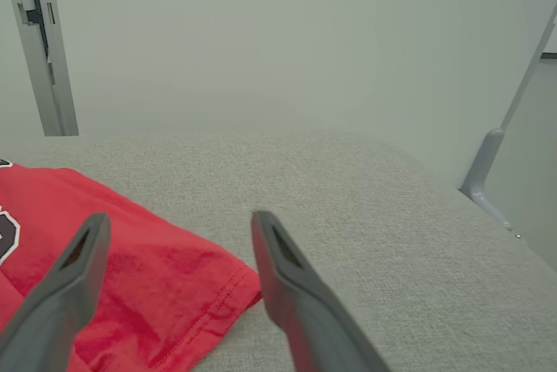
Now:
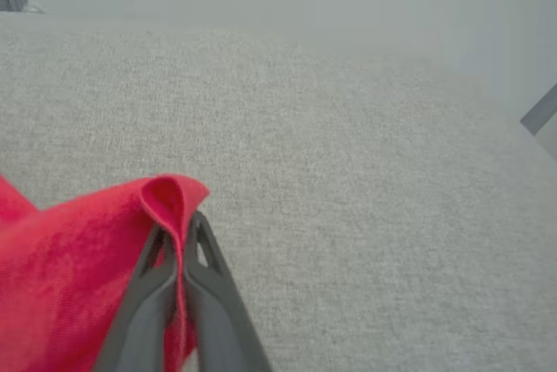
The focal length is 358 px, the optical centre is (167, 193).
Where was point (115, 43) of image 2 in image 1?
[158, 142]
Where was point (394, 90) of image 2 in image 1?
[324, 149]
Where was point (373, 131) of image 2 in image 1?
[310, 167]
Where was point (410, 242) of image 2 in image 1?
[331, 209]
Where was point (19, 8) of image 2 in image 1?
[72, 139]
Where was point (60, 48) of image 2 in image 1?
[128, 147]
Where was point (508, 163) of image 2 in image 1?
[394, 175]
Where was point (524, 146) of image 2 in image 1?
[407, 167]
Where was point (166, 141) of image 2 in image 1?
[197, 180]
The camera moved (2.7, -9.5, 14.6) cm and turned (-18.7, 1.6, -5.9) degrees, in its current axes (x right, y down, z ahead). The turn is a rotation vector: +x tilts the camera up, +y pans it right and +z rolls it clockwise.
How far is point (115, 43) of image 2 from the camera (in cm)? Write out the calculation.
In image 1: (158, 142)
Lens distortion: small
Corrected for the turn = (158, 142) rotated by (18.7, -1.6, 5.9) degrees = (159, 11)
Parallax in x = 159 - 115 = 44 px
Pixels from centre = 159 - 167 = -8 px
Depth = (focal length × move right - pixels from centre × move ahead) / parallax = (358 × 2.7 - (-8) × 14.6) / 44 = (966.6 - (-116.8)) / 44 = 1083.4 / 44 = 24.6 cm
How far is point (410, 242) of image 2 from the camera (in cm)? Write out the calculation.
In image 1: (331, 209)
Lens distortion: small
Corrected for the turn = (331, 209) rotated by (18.7, -1.6, 5.9) degrees = (328, 107)
Parallax in y = 107 - 242 = -135 px
Pixels from centre = 107 - 193 = -86 px
Depth = (focal length × move down - pixels from centre × move ahead) / parallax = (358 × (-9.5) - (-86) × 14.6) / (-135) = (-3401 - (-1255.6)) / (-135) = -2145.4 / (-135) = 15.9 cm
